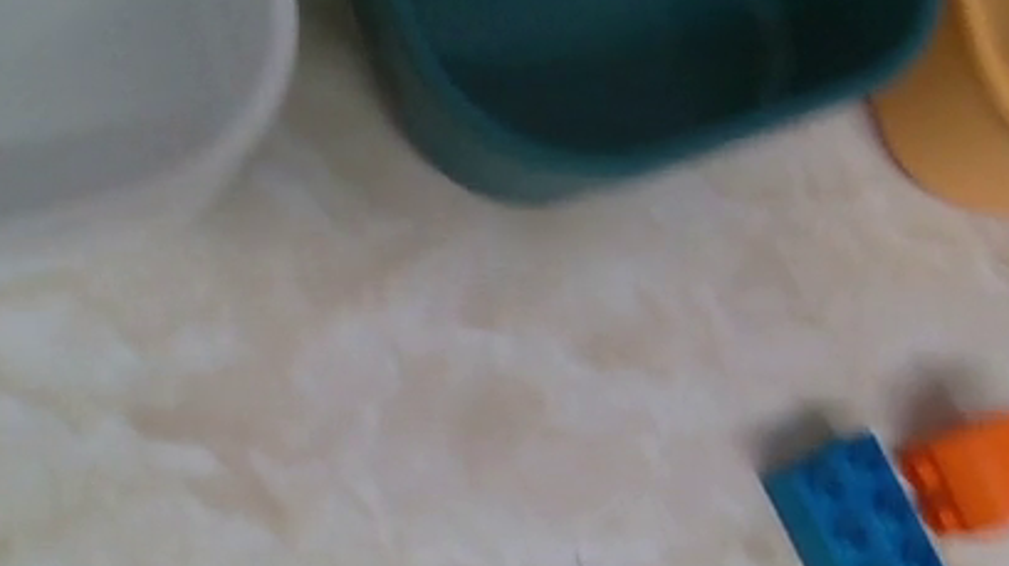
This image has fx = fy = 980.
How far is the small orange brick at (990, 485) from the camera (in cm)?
29.1
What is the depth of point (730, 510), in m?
0.29
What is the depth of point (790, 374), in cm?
31.0
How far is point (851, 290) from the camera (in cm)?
32.2
